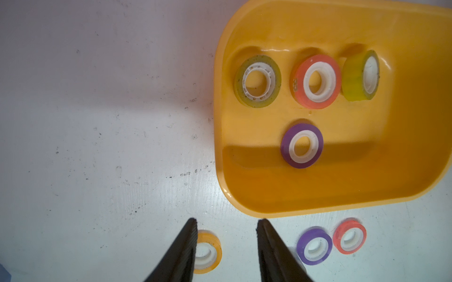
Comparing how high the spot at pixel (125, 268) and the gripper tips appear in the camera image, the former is lower.
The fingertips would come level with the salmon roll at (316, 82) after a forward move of 0.13 m.
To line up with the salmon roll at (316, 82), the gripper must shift right.
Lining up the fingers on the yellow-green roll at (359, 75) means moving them 0.15 m to the right and 0.07 m up.
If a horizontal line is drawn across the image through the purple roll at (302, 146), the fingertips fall below it.
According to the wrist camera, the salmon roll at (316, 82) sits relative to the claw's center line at 0.06 m up.
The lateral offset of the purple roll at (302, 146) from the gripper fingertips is 0.10 m to the right.
